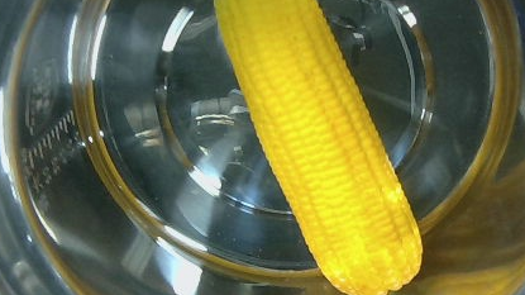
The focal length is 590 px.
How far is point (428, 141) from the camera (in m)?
0.286
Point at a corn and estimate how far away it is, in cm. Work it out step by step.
Location: (319, 139)
Edges: (251, 116), (349, 73)
Size in pixels = sqrt((349 - 251)^2 + (116 - 73)^2) = 107 px
Actual size ≈ 4.4 cm
Distance from the camera = focal length * actual size / size in pixels = 590 * 4.4 / 107 = 24.3 cm
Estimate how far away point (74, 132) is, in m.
0.248
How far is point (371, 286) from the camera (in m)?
0.256
